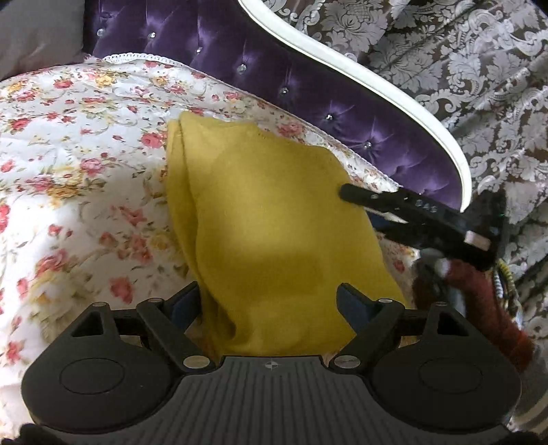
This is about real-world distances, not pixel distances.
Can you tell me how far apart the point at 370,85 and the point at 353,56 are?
7.1 cm

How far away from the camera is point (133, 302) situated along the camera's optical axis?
0.395 ft

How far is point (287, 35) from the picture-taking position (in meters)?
0.380

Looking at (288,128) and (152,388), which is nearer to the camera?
(152,388)

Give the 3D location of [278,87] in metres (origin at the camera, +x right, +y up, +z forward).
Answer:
(0.015, 0.262, 0.423)

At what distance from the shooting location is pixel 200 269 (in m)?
0.141

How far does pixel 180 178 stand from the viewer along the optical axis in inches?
6.89

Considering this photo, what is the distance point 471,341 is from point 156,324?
105mm

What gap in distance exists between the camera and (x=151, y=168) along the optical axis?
7.80 inches

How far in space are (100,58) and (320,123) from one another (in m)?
0.451

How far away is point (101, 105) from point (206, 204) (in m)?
0.189

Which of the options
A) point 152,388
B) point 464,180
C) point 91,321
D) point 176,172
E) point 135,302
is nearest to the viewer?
point 152,388

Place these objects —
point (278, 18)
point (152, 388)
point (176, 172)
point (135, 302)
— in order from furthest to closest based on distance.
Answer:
point (278, 18) → point (176, 172) → point (135, 302) → point (152, 388)

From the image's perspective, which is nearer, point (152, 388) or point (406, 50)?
point (152, 388)

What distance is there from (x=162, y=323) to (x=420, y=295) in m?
0.243

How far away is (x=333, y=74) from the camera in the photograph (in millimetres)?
406

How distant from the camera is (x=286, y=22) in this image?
37.1 cm

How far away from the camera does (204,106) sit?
1.054ft

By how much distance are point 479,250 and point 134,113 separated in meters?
0.380

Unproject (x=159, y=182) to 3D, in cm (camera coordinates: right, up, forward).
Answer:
(-9.1, 3.7, 19.3)

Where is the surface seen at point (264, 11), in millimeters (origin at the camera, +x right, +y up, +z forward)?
(-11, 413, 355)

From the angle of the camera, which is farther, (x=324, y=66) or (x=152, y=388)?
(x=324, y=66)

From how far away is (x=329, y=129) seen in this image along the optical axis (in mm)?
456
